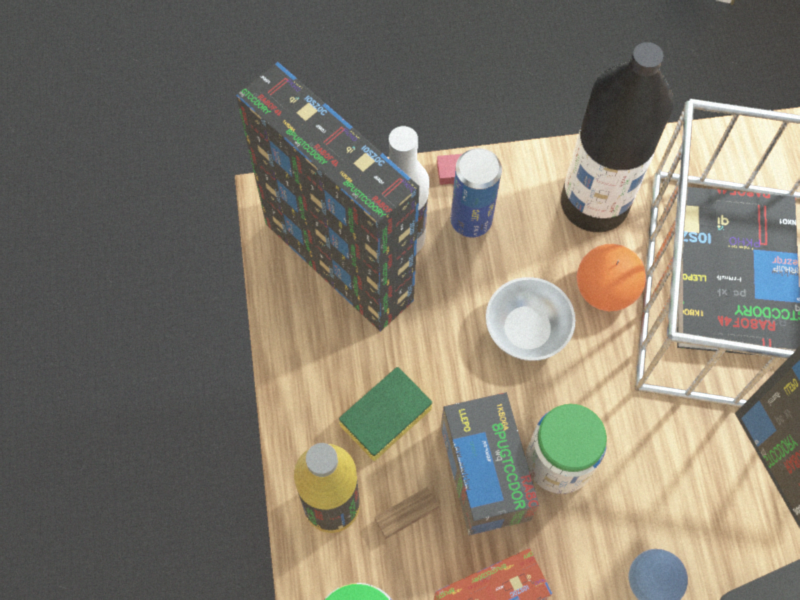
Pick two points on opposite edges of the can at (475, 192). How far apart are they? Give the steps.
True size ≈ 5.1 cm
Edges: (453, 189), (496, 196)
Size in the image = √((496 − 453)² + (196 − 189)²) = 44 px
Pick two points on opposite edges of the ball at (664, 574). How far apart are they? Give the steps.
True size ≈ 5.9 cm
Edges: (629, 574), (686, 574)
Size in the image = 686 − 629 = 57 px
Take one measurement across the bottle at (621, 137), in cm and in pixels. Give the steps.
True size ≈ 8.4 cm
Edges: (582, 124), (655, 149)
Size in the image = √((655 − 582)² + (149 − 124)²) = 77 px
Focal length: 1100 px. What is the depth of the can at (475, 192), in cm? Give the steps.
Distance from the camera = focal length × true size ÷ size in the image = 1100 × 5.1 ÷ 44 = 127.5 cm
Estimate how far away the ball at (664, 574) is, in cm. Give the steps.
Distance from the camera = focal length × true size ÷ size in the image = 1100 × 5.9 ÷ 57 = 113.9 cm
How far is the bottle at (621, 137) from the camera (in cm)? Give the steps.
Distance from the camera = focal length × true size ÷ size in the image = 1100 × 8.4 ÷ 77 = 120.0 cm
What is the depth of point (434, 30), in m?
2.392
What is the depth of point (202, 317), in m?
2.125
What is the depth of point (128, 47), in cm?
236.8
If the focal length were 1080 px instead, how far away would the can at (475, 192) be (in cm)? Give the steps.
Distance from the camera = focal length × true size ÷ size in the image = 1080 × 5.1 ÷ 44 = 125.2 cm
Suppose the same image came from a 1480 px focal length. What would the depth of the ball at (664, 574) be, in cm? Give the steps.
Distance from the camera = focal length × true size ÷ size in the image = 1480 × 5.9 ÷ 57 = 153.2 cm
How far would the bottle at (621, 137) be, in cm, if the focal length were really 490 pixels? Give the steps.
Distance from the camera = focal length × true size ÷ size in the image = 490 × 8.4 ÷ 77 = 53.5 cm
